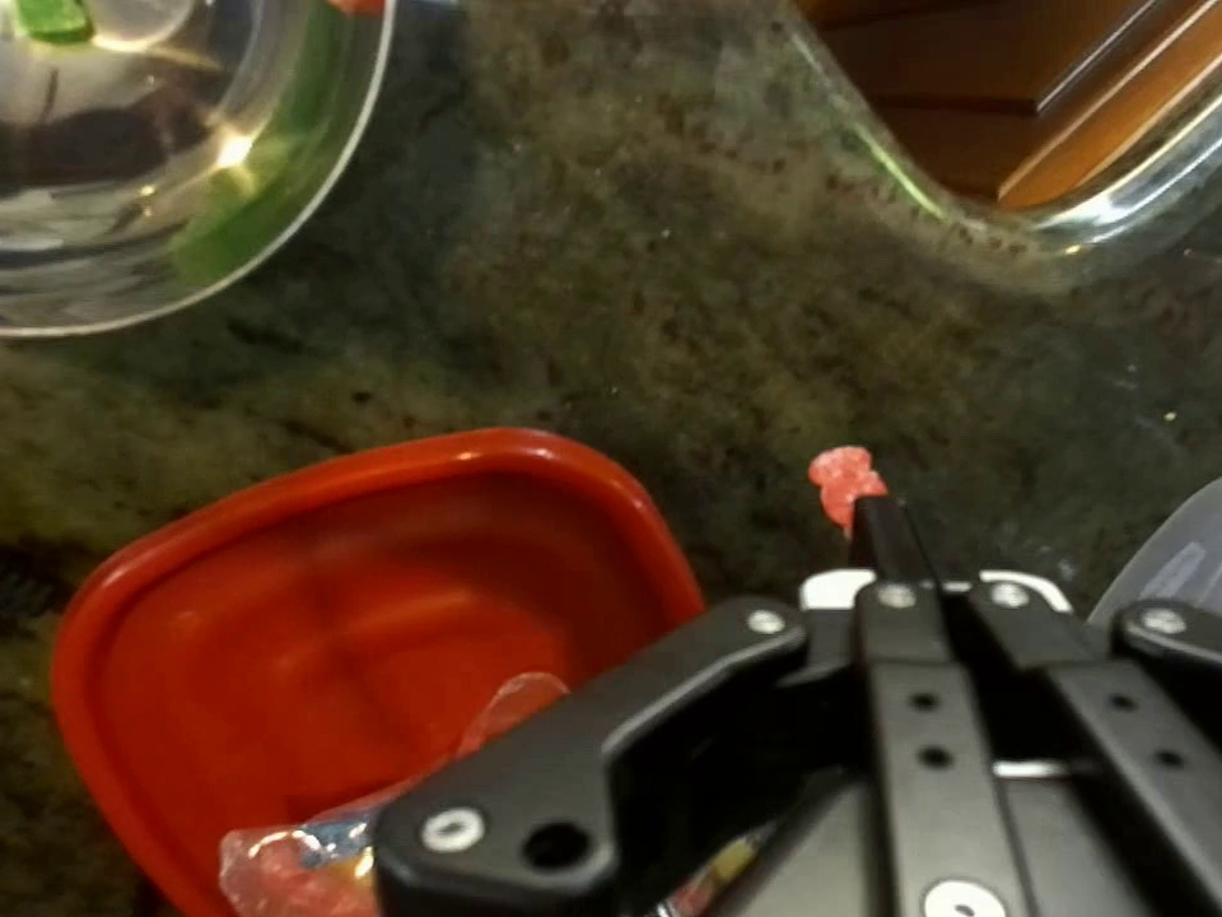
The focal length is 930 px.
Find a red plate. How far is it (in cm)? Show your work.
Pixel: (512, 460)
Edges: (88, 789), (603, 456)
Apparent size = sqrt((603 - 88)**2 + (789 - 456)**2) = 613 px
True size ~ 14.9 cm
Distance from the camera = focal length * true size / apparent size = 930 * 14.9 / 613 = 22.6 cm
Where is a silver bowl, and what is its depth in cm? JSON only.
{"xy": [334, 167], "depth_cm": 14.9}
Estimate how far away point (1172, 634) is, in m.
0.116
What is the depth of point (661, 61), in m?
0.208
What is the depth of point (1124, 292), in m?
0.252
